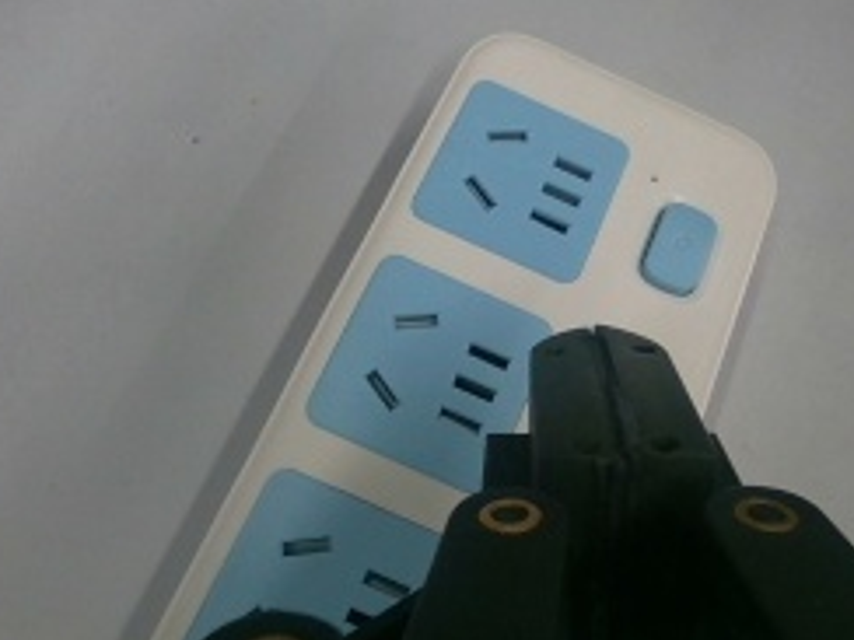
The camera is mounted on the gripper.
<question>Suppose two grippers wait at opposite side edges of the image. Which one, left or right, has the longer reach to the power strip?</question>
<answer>left</answer>
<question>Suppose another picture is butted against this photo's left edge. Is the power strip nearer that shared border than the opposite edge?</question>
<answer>no</answer>
